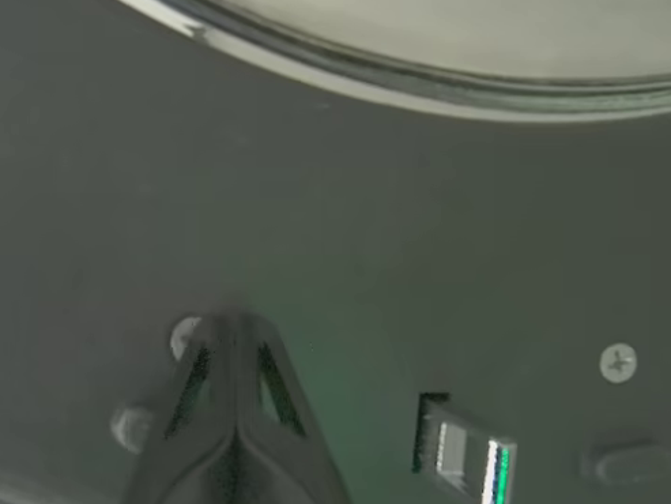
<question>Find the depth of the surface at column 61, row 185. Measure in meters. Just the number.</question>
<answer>0.116</answer>
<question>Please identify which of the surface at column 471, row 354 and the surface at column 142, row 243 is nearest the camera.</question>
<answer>surface at column 142, row 243</answer>
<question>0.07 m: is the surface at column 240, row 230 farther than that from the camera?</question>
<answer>Yep.</answer>
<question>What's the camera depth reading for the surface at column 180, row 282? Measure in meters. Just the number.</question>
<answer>0.119</answer>
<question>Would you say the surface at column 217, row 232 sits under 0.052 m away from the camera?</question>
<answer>Nope.</answer>
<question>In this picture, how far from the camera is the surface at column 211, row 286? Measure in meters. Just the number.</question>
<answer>0.119</answer>
